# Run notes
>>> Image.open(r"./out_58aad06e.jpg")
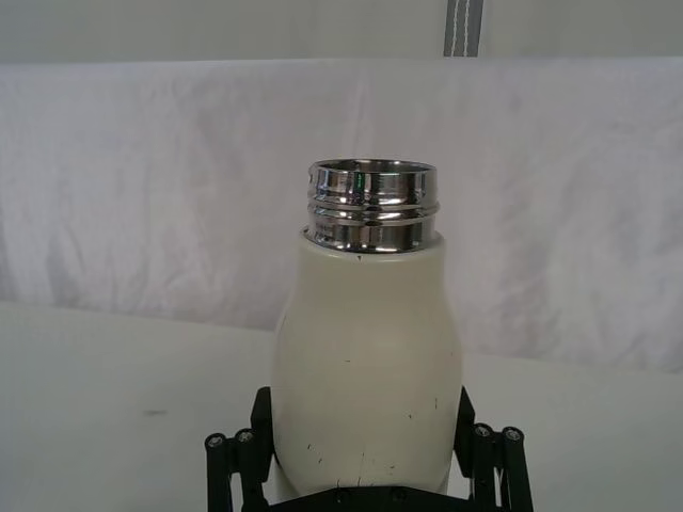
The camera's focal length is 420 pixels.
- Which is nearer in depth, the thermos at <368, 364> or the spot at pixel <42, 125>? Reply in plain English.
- Of the thermos at <368, 364> and the spot at pixel <42, 125>, the lower depth value goes to the thermos at <368, 364>.
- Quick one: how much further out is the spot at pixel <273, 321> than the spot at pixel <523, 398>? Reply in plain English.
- The depth of the spot at pixel <273, 321> exceeds that of the spot at pixel <523, 398> by 19.1cm.
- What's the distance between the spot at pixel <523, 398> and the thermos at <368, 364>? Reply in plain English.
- The spot at pixel <523, 398> and the thermos at <368, 364> sit about 31.5cm from each other.
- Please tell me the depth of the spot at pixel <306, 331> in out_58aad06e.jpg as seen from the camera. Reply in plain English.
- The range from the camera to the spot at pixel <306, 331> in out_58aad06e.jpg is 12.8cm.
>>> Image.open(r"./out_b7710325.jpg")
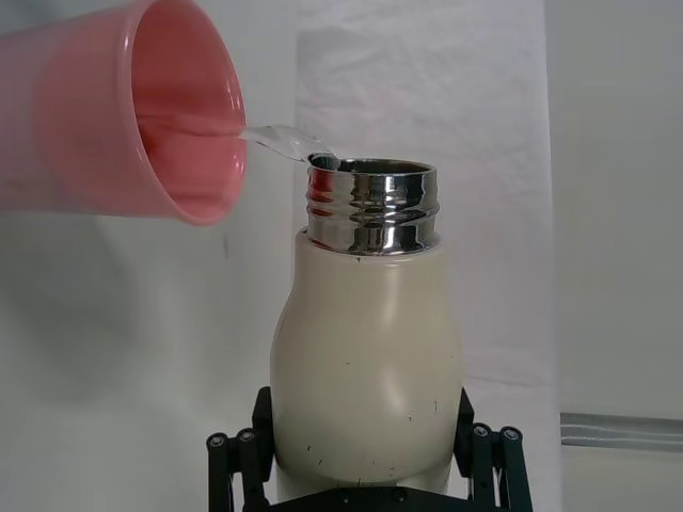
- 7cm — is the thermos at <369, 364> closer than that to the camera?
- nope
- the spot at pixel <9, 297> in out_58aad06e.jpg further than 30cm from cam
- yep
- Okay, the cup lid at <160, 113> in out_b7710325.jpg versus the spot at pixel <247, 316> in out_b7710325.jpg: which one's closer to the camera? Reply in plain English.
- Comparing the cup lid at <160, 113> in out_b7710325.jpg and the spot at pixel <247, 316> in out_b7710325.jpg, the smaller distance from the camera belongs to the cup lid at <160, 113> in out_b7710325.jpg.
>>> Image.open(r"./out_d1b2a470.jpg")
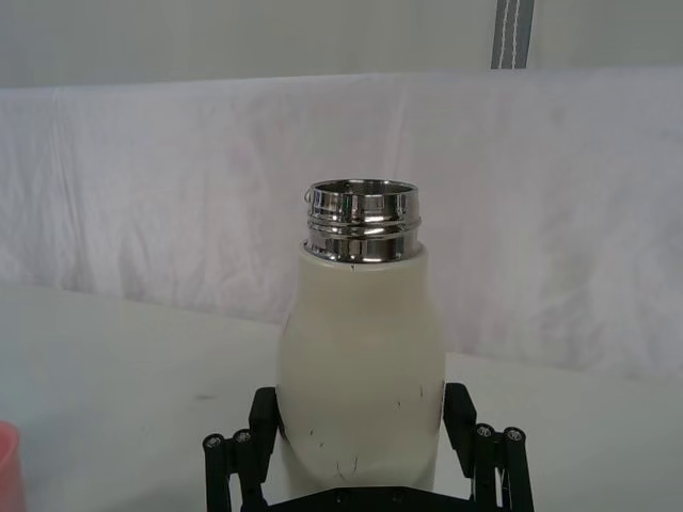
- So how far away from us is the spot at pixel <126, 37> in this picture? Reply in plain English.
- In camera coordinates, the spot at pixel <126, 37> has a depth of 85.0cm.
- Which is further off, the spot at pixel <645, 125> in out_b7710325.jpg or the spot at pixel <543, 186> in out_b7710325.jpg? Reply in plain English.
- Of the spot at pixel <645, 125> in out_b7710325.jpg and the spot at pixel <543, 186> in out_b7710325.jpg, the one farther from the camera is the spot at pixel <645, 125> in out_b7710325.jpg.
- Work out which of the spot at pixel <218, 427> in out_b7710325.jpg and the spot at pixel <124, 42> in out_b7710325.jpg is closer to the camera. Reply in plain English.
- Between the spot at pixel <218, 427> in out_b7710325.jpg and the spot at pixel <124, 42> in out_b7710325.jpg, the lens is nearest to the spot at pixel <124, 42> in out_b7710325.jpg.
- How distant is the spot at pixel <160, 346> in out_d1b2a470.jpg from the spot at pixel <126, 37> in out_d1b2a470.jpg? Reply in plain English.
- Going straight from the spot at pixel <126, 37> in out_d1b2a470.jpg to the spot at pixel <160, 346> in out_d1b2a470.jpg covers 70.2cm.
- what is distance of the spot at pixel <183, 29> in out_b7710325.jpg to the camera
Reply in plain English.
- The image puts the spot at pixel <183, 29> in out_b7710325.jpg at a depth of 13.2cm.
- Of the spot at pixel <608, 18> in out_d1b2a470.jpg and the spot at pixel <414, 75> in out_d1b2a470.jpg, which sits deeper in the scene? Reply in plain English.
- Of the spot at pixel <608, 18> in out_d1b2a470.jpg and the spot at pixel <414, 75> in out_d1b2a470.jpg, the more distant from the viewpoint is the spot at pixel <608, 18> in out_d1b2a470.jpg.
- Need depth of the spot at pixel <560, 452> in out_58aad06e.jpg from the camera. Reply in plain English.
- The spot at pixel <560, 452> in out_58aad06e.jpg has a depth from the camera of 31.6cm.
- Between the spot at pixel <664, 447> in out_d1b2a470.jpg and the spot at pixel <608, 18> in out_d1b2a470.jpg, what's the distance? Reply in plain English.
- The real-world distance between the spot at pixel <664, 447> in out_d1b2a470.jpg and the spot at pixel <608, 18> in out_d1b2a470.jpg is approximately 56.9cm.
